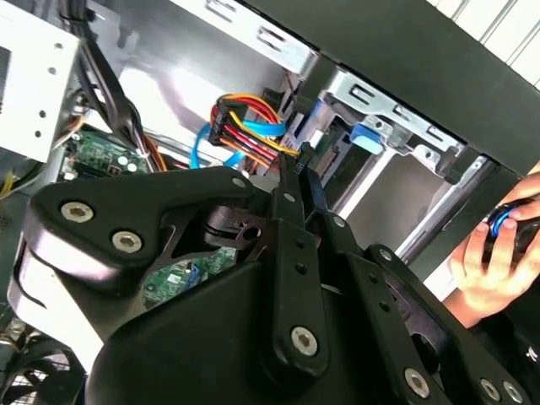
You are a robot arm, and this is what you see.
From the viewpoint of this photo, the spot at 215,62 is 29.1 centimetres away.
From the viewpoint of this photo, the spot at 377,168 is 18.6 centimetres away.
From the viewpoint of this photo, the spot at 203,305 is 7.0 centimetres away.
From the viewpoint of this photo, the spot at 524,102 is 15.5 centimetres away.
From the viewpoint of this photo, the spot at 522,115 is 15.8 centimetres away.
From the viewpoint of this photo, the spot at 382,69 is 14.1 centimetres away.
